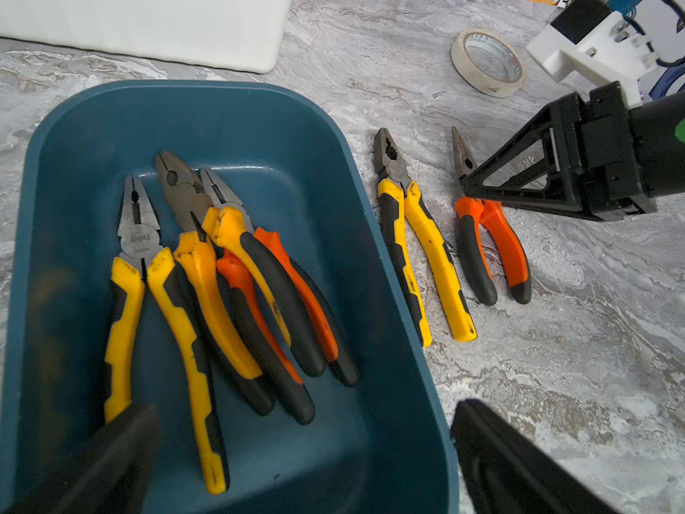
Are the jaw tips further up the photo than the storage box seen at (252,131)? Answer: No.
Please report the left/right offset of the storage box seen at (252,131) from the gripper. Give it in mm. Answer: 39 mm left.
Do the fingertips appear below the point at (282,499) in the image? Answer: No.
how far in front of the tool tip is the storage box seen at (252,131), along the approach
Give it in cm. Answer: 17.2 cm along the approach axis.
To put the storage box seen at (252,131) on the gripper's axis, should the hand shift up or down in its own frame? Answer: It's up in the gripper's frame.
